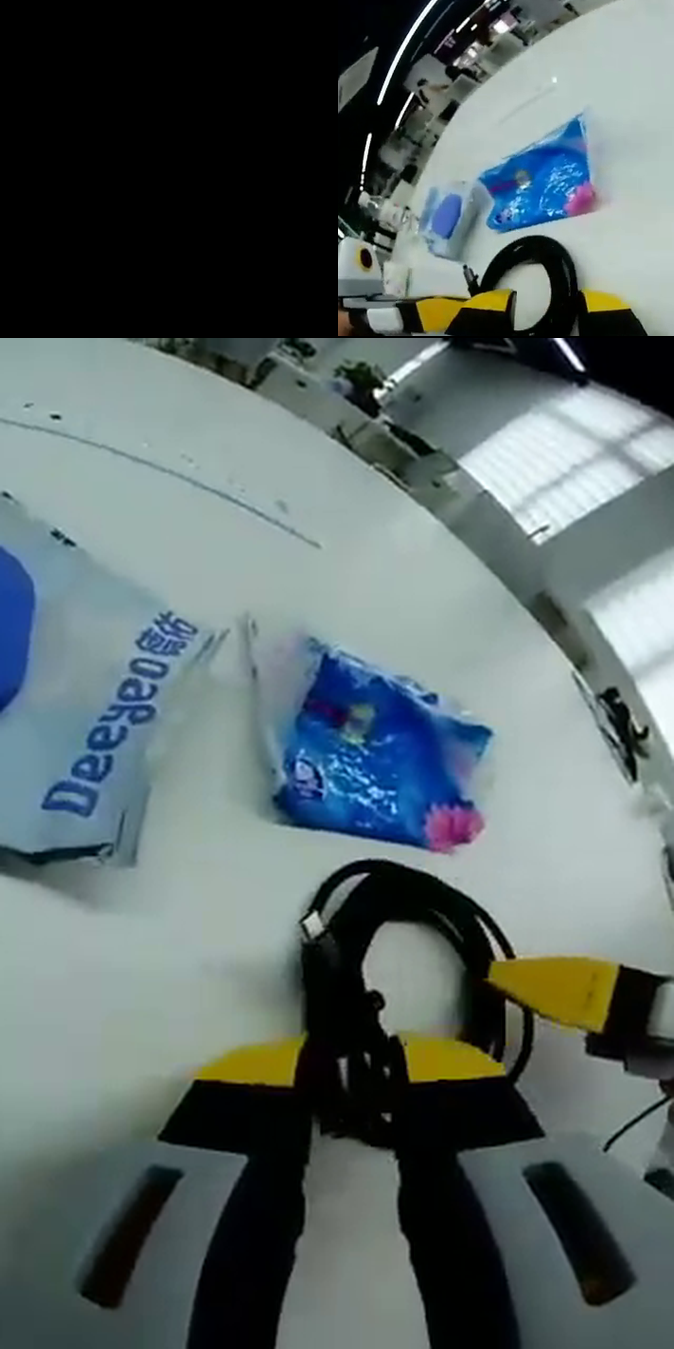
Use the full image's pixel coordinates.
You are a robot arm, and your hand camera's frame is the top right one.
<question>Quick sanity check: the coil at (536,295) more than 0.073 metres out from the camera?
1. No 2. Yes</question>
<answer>2.</answer>
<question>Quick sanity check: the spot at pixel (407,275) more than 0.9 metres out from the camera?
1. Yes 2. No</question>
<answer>2.</answer>
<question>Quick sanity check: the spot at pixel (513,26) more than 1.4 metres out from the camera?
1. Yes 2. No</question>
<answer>1.</answer>
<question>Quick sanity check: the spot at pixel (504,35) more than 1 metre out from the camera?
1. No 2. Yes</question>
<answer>2.</answer>
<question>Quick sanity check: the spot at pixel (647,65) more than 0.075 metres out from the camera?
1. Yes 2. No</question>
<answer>1.</answer>
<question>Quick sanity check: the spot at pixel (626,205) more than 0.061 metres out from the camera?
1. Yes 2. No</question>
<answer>1.</answer>
